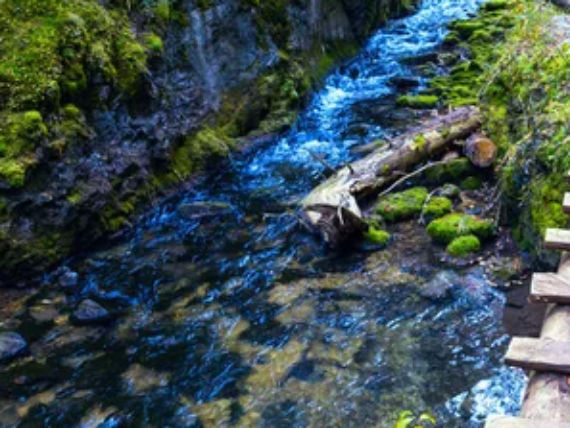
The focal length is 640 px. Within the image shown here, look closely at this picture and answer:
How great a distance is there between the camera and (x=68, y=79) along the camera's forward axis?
28.1 feet

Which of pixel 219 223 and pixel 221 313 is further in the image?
pixel 219 223

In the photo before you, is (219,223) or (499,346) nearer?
(499,346)

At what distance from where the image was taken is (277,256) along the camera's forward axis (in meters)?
8.41

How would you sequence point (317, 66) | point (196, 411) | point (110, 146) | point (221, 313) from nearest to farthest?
point (196, 411) < point (221, 313) < point (110, 146) < point (317, 66)

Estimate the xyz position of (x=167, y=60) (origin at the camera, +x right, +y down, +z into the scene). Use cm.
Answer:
(-172, -233, 1003)

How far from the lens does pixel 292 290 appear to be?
25.1 ft

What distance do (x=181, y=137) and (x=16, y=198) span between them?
9.26 feet

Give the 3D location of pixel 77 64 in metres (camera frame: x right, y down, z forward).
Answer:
(-2.59, -1.93, 8.70)

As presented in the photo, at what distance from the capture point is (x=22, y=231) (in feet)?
26.3

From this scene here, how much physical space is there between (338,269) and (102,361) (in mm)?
2808

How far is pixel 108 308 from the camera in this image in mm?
7607

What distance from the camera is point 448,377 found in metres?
6.00

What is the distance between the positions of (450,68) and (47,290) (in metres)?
9.93

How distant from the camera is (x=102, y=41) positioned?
903cm

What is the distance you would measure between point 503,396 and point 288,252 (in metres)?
3.64

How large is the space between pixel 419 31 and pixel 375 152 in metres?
8.45

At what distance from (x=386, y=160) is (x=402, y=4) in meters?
10.4

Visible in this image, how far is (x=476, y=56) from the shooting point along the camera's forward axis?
46.2 ft

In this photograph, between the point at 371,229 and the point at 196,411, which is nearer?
the point at 196,411

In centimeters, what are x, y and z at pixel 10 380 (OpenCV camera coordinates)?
(-252, 156, 665)

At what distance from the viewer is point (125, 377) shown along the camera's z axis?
6.63m

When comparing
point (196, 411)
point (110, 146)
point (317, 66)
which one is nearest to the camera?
point (196, 411)
